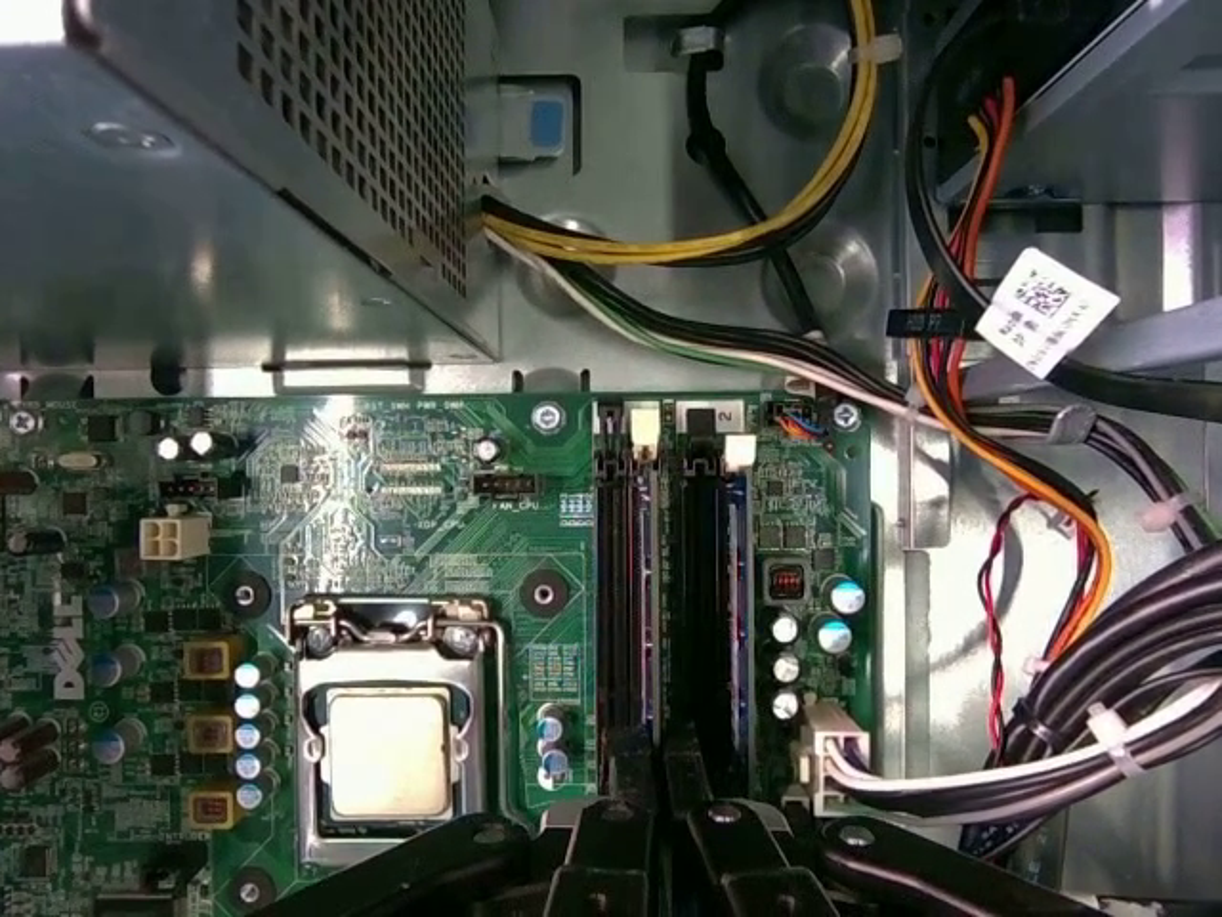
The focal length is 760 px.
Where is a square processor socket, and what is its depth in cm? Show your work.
Location: (384, 768)
Edge pixels: (386, 688), (386, 820)
Size in the image = 820 − 688 = 132 px
Real size ≈ 3.2 cm
Distance from the camera = focal length × real size / size in the image = 760 × 3.2 / 132 = 18.4 cm
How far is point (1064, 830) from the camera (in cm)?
13.0
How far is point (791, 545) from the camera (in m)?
0.18
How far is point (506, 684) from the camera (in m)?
0.18
